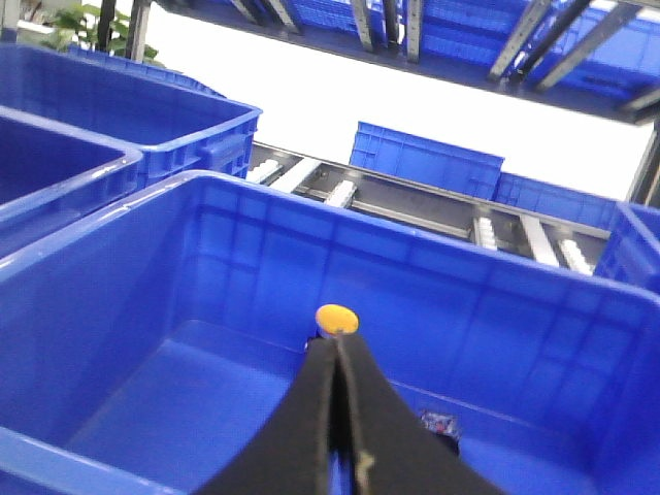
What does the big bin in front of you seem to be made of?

Smooth, hard plastic

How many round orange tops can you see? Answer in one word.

One

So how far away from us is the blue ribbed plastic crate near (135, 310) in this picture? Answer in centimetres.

41.1

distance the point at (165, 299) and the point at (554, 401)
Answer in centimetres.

36.4

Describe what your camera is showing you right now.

I'm looking into a large blue bin that holds a dark object with a round orange top and another small dark item, with my dark gripper reaching in from the bottom of the view. More blue bins stand to the left and beyond it, next to some metal rails. Behind them is a bright white background, and there is some greenery at the upper left.

